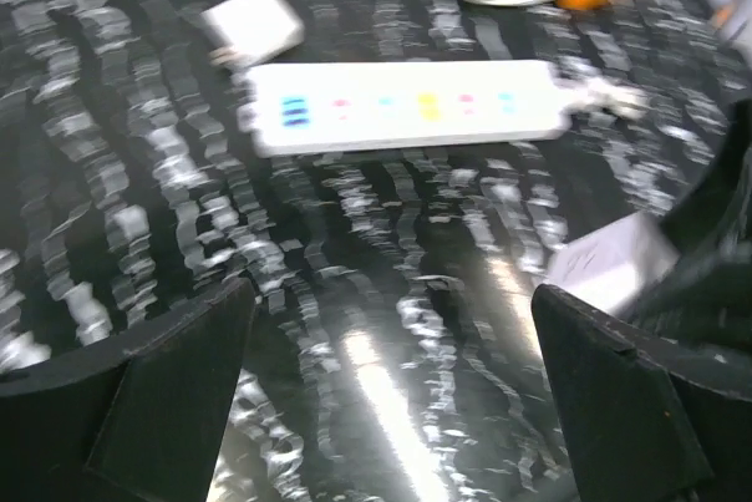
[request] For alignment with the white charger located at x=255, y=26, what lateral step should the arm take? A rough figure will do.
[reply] 13 centimeters left or so.
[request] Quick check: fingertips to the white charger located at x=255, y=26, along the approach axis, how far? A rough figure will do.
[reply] About 35 centimeters, forward only.
